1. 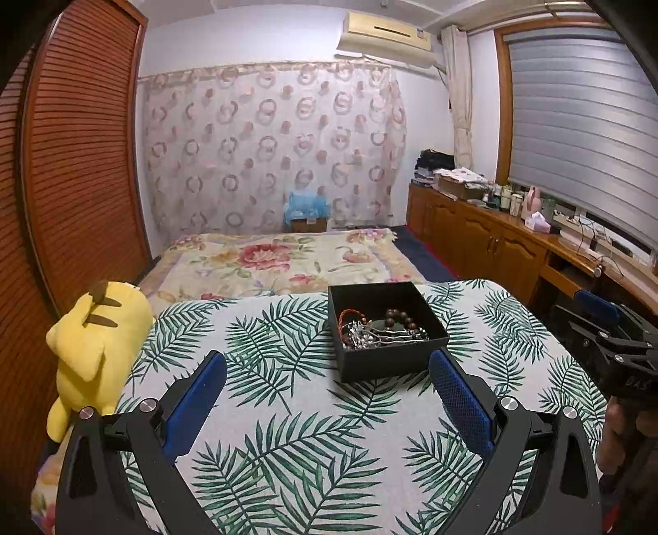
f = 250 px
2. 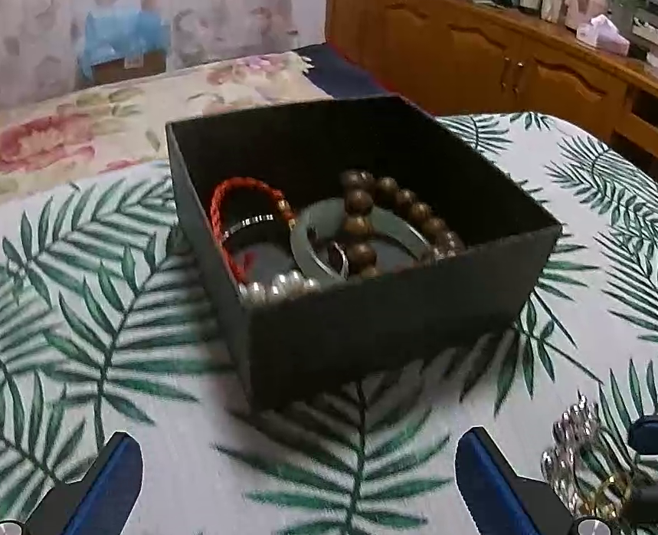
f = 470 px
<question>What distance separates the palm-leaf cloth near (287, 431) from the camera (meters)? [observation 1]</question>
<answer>Somewhere near 0.221 metres.</answer>
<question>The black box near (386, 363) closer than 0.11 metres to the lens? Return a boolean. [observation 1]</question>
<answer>False</answer>
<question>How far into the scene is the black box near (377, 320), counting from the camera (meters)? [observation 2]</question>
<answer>It's about 0.151 metres away.</answer>
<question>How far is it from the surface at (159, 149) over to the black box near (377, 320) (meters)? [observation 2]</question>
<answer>My estimate is 0.874 metres.</answer>
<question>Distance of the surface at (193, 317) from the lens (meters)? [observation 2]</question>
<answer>Looks like 0.192 metres.</answer>
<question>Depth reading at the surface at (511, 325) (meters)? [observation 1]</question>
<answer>I'd say 0.357 metres.</answer>
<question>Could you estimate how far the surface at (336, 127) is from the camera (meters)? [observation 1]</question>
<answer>1.855 metres from the camera.</answer>
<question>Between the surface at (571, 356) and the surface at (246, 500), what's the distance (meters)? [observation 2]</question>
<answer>Straight line: 0.153 metres.</answer>
